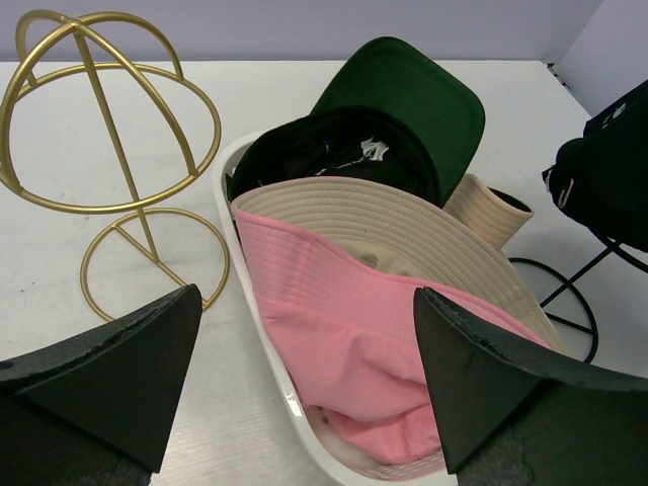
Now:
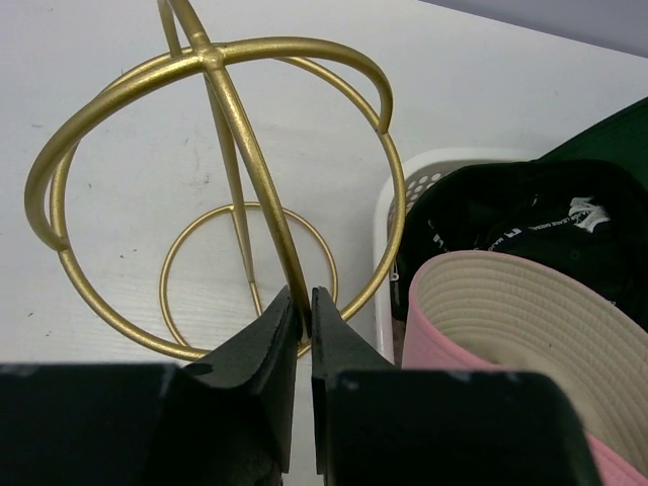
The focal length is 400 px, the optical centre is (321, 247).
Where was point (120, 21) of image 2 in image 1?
out of view
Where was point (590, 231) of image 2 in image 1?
[381, 160]
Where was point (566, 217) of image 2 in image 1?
[362, 156]
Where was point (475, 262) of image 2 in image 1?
[288, 189]
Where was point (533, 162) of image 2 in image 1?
[307, 117]
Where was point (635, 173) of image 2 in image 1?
[383, 109]
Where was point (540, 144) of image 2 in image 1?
hidden
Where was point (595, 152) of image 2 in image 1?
[347, 100]
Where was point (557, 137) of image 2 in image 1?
hidden
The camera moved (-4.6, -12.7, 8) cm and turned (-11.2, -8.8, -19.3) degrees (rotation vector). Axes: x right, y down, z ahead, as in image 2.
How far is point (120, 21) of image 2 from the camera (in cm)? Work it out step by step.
Same point in image 1: out of view, so can't triangulate
Estimated depth ≈ 39.0 cm
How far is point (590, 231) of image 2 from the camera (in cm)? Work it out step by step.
Same point in image 1: (381, 160)
Lens distortion: small
With the camera's turn undone = (381, 160) rotated by (11.2, 8.8, 19.3) degrees = (493, 108)
Disparity in y = 108 - 231 = -123 px
Pixels from centre = 108 - 247 = -139 px
Depth = (focal length * move down - pixels from centre * move ahead) / disparity = (400 * (-12.7) - (-139) * 8) / (-123) = (-5080 - (-1112)) / (-123) = -3968 / (-123) = 32.3 cm
